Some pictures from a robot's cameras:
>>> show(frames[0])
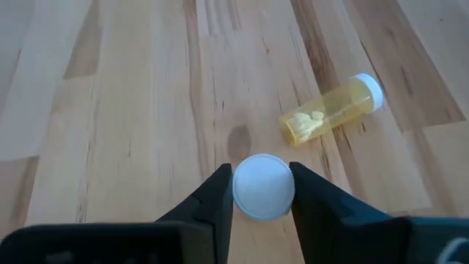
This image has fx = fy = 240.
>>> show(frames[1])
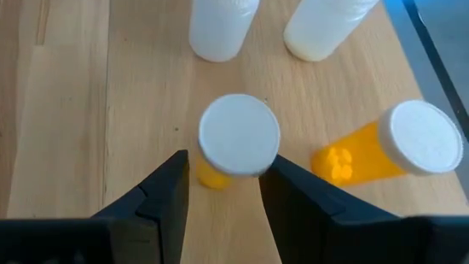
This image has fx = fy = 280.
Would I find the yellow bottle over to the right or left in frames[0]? right
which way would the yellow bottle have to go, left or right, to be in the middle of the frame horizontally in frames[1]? left
